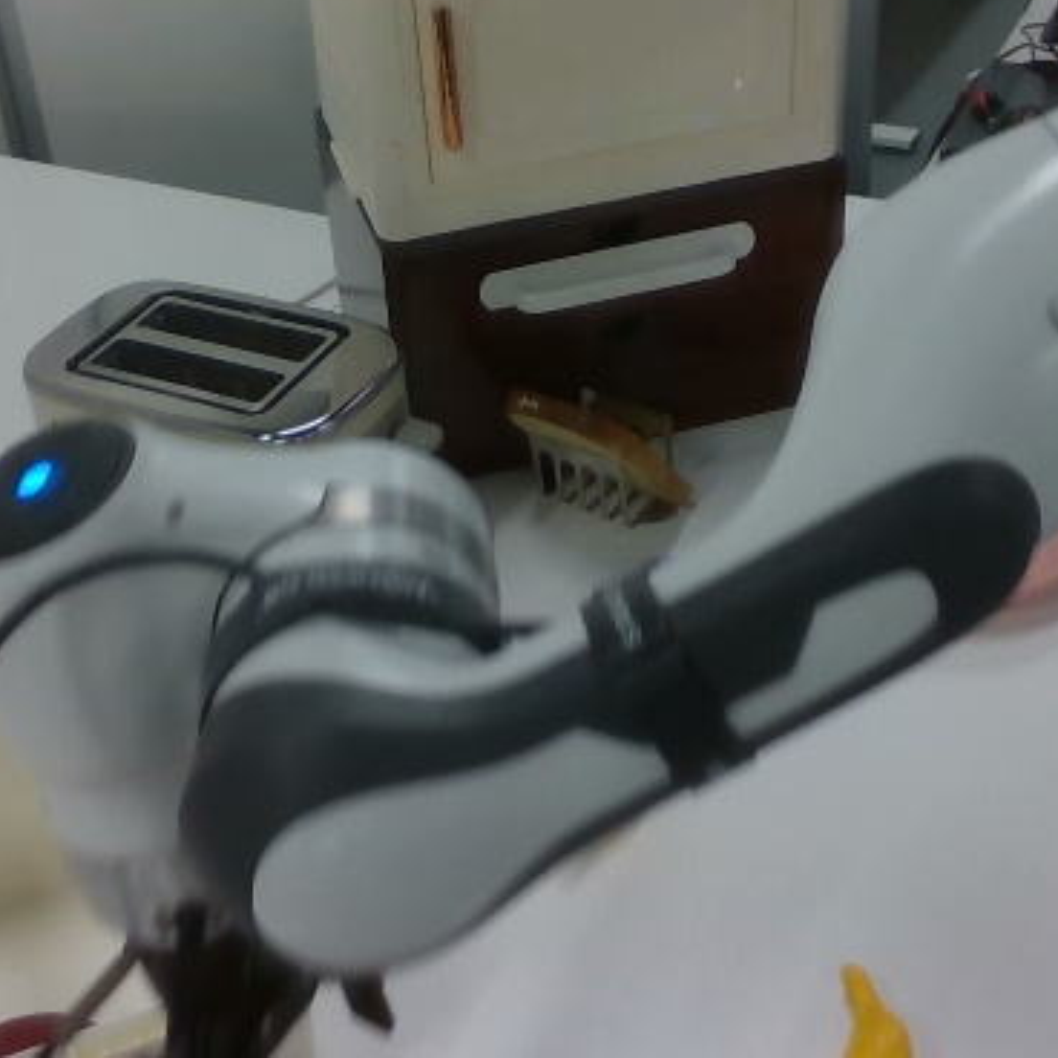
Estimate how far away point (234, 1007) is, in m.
0.651
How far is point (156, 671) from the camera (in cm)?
55.7
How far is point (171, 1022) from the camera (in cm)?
67.0
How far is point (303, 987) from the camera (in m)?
0.709
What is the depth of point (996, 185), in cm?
50.6
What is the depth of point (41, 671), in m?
0.545
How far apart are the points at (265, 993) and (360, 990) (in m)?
0.116
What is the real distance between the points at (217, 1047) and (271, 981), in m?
0.045
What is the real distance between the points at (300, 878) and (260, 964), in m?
0.187
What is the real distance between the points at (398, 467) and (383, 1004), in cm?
30.4
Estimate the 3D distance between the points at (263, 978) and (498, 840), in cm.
20.6
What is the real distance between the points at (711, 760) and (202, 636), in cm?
17.3
